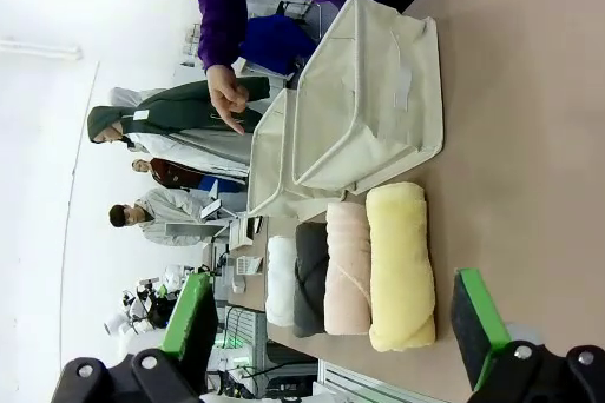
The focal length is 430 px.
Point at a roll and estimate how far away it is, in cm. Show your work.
Position in the image: (283, 252)
Edge pixels: (279, 325), (282, 237)
Size in the image = √((282 - 279)² + (325 - 237)²) = 88 px
Physical size ≈ 20.7 cm
Distance = focal length × physical size / size in the image = 430 × 20.7 / 88 = 101.1 cm
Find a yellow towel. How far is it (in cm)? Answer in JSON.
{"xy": [403, 296], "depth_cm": 49.1}
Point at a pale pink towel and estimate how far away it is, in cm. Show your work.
Position in the image: (348, 237)
Edge pixels: (347, 203), (347, 334)
Size in the image = 334 - 203 = 131 px
Physical size ≈ 20.8 cm
Distance = focal length × physical size / size in the image = 430 × 20.8 / 131 = 68.3 cm
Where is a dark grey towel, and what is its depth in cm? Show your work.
Position in the image: (311, 263)
Edge pixels: (309, 335), (313, 223)
Size in the image = √((313 - 309)² + (335 - 223)²) = 112 px
Physical size ≈ 21.2 cm
Distance = focal length × physical size / size in the image = 430 × 21.2 / 112 = 81.4 cm
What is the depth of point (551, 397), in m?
0.088
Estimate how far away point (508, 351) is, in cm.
9.7
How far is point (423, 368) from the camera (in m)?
0.510
